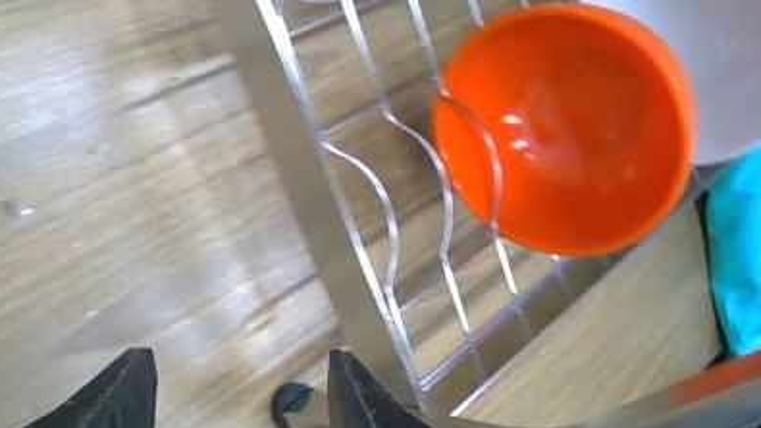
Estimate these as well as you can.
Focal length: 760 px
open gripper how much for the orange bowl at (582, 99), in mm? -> 109 mm
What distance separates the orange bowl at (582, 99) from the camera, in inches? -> 12.6 in
